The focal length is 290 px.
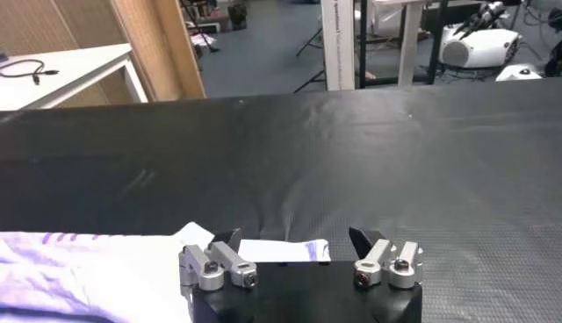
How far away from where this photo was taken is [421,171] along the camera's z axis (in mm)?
323

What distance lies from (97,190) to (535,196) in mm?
501

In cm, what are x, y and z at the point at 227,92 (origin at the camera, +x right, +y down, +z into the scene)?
(-51.4, -69.6, 271.5)

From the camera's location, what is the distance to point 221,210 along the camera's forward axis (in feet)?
1.051

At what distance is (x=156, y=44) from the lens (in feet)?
6.904

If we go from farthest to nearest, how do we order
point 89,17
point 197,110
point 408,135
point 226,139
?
point 89,17 > point 197,110 > point 226,139 > point 408,135

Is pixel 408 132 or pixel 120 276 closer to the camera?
pixel 120 276

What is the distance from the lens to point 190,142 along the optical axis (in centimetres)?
44.4

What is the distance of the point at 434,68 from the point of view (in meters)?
2.045

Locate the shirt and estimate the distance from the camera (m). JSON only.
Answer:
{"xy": [281, 250], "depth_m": 0.273}

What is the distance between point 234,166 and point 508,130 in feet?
1.147

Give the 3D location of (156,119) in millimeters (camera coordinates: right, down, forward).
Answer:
(-230, -86, 526)

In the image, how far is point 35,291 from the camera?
242mm

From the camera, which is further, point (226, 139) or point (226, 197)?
point (226, 139)

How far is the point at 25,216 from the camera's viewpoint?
0.361 metres

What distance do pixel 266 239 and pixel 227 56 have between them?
3734mm

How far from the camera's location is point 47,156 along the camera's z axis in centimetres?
47.5

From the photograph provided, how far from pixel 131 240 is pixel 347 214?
0.718 ft
